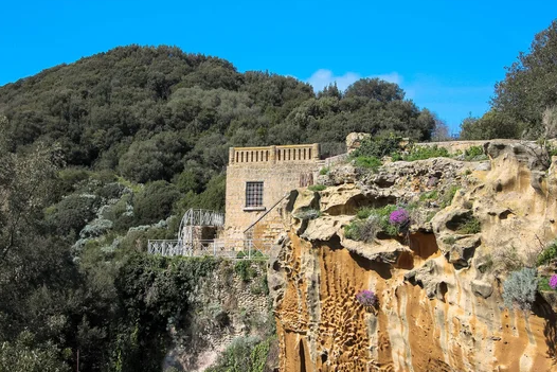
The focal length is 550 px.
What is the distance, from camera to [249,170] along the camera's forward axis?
2454cm

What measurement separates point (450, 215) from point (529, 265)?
6.03 feet

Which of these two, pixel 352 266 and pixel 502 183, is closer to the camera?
pixel 502 183

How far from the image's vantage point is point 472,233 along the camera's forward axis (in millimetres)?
10190

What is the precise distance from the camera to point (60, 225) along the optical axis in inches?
1442

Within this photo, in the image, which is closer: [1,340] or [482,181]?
[482,181]

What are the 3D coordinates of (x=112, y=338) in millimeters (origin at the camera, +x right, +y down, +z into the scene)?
(-6400, 5891, 21307)

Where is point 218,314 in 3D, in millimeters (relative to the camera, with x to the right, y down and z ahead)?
(-2293, 4914, 21097)

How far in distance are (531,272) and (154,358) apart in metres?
16.7

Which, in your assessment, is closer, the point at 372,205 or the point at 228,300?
the point at 372,205

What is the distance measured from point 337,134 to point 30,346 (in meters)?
32.2

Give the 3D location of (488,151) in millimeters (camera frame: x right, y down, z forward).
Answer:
(4159, -692, 10850)

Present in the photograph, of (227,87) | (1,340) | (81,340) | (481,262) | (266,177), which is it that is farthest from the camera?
(227,87)

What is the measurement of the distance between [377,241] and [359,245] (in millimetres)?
448

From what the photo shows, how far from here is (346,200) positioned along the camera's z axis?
14.4m

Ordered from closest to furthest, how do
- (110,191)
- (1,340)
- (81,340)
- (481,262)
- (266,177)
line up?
(481,262)
(1,340)
(81,340)
(266,177)
(110,191)

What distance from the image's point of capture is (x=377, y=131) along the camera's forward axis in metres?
42.6

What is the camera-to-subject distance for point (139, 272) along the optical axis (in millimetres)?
22823

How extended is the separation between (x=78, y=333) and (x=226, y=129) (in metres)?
33.7

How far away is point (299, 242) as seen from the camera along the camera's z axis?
49.2ft

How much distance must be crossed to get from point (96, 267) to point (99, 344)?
3.44 meters

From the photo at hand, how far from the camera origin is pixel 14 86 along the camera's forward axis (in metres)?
71.9

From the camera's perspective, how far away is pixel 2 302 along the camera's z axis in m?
14.1
